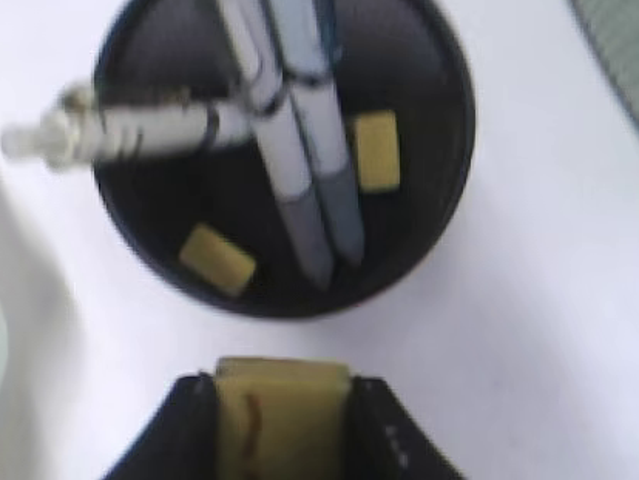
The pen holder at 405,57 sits 17.4 centimeters from the camera.
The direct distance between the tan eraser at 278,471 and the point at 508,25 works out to 20.5 centimeters.
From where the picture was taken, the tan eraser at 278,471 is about 11.2 centimeters away.
